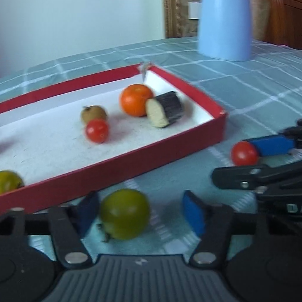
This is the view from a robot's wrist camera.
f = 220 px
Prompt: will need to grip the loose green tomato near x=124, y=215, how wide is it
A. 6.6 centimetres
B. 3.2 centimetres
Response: B

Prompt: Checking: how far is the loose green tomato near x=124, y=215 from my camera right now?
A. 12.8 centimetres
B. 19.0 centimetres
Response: A

